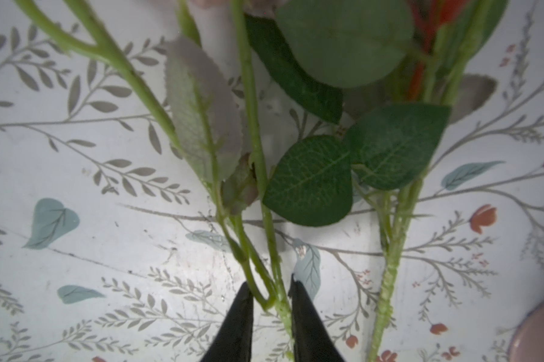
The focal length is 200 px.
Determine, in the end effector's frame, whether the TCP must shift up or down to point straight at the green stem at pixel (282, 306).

down

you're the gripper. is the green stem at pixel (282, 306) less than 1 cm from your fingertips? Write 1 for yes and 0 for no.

0

